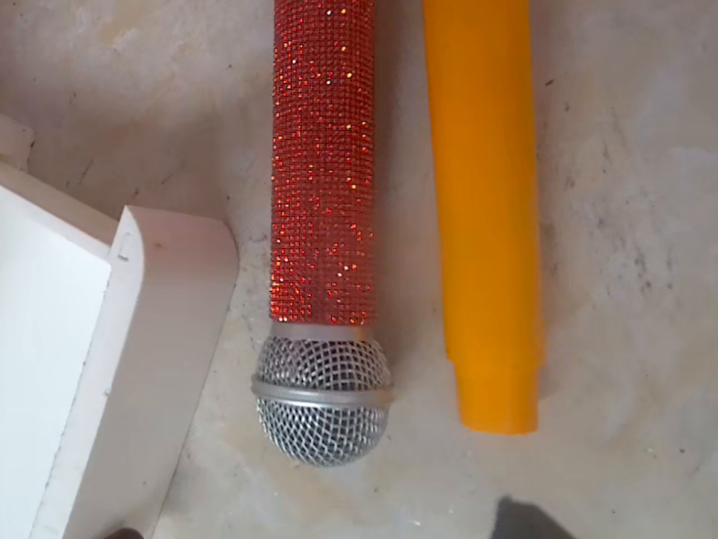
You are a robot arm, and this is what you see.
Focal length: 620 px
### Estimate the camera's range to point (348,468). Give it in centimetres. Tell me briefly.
26 cm, roughly.

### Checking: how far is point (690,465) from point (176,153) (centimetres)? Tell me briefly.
22 cm

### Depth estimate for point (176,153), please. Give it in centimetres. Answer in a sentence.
It's 28 cm away.

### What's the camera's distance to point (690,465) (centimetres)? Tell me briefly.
Roughly 24 cm.

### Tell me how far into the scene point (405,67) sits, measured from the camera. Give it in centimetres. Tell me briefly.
Somewhere near 26 cm.

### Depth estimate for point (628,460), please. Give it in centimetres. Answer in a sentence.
The camera is 24 cm from point (628,460).

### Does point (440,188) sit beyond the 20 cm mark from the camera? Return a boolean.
True

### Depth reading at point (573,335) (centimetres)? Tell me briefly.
25 cm or so.

